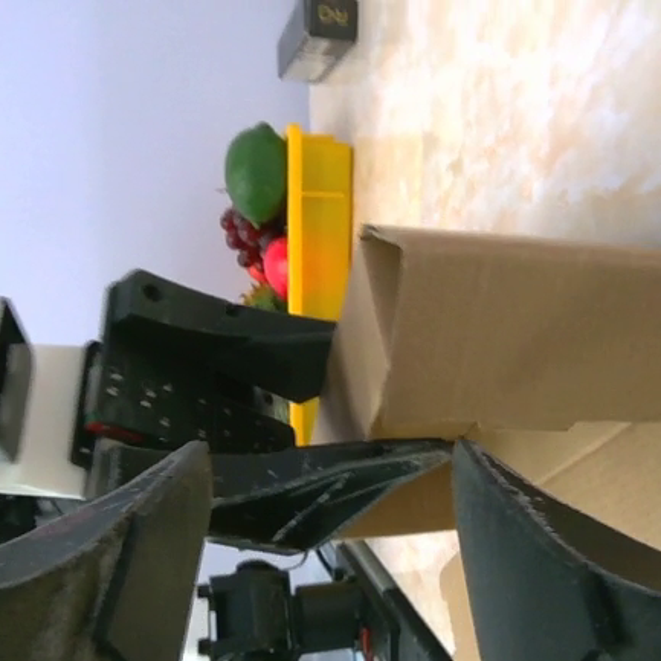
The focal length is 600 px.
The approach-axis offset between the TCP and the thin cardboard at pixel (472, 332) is 3.1 cm.
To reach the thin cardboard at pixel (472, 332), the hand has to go right.
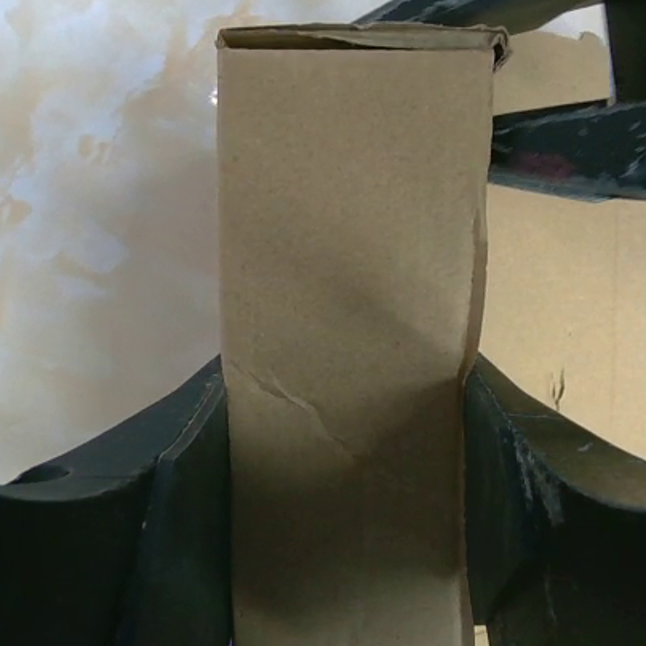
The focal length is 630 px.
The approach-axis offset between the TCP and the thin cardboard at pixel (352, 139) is 0.7 cm.
